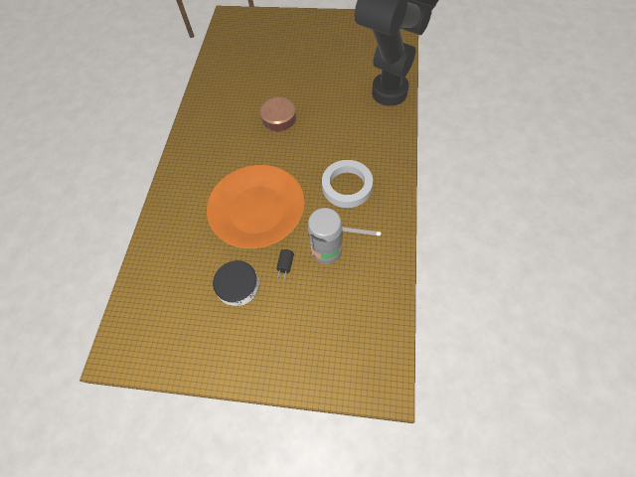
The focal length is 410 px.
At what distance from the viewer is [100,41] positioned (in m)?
2.416

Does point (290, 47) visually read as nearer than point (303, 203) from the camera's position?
No

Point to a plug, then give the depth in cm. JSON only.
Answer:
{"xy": [284, 261], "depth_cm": 79.9}

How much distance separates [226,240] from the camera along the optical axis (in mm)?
831

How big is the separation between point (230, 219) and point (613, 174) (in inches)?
70.27

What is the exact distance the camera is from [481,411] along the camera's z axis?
1402mm

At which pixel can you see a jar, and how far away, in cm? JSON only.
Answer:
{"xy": [325, 236], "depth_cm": 71.3}

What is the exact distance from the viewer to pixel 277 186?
905 millimetres

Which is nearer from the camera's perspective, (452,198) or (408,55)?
(408,55)

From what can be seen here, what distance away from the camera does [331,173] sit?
89.4 centimetres

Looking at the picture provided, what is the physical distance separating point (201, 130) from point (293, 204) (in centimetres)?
32.7

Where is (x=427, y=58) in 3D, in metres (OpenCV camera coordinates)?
(0.594, -0.976, 2.210)

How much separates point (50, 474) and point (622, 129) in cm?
273.5

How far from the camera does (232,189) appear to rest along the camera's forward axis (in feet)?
2.967

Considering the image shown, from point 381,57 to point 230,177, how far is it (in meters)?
0.430

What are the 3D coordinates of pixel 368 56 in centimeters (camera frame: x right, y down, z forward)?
(13.4, -48.8, 109.3)

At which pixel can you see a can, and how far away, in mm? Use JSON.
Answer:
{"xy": [278, 114], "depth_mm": 966}

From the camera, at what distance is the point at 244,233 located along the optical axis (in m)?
0.858

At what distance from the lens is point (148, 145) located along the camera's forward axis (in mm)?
2027

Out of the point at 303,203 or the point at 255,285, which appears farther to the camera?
the point at 303,203
